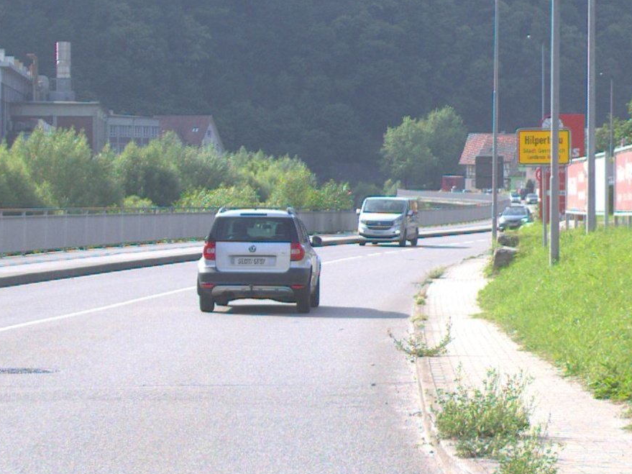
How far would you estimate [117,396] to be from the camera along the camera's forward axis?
21.1 metres

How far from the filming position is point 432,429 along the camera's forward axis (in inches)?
709

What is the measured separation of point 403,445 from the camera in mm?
16741

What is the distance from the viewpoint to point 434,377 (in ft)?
76.5

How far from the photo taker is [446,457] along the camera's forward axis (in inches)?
620

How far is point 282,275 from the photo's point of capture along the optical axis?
37.8 m

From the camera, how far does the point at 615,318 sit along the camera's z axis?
24879mm

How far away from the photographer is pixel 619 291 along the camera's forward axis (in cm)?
2679

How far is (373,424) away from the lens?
18.3m

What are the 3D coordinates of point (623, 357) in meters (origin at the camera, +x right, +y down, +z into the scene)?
(2.65, 1.03, 21.22)

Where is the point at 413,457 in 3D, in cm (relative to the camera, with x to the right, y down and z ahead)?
(63, 141, 1580)
